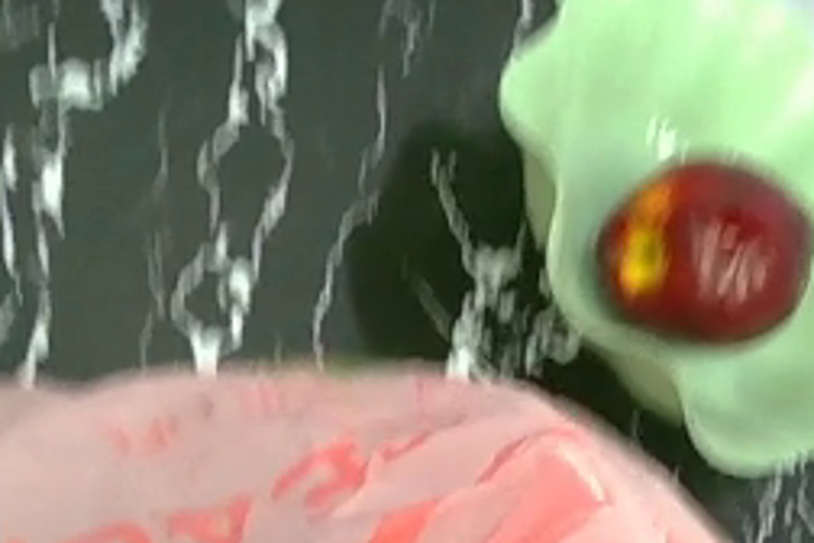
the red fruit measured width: 80 millimetres
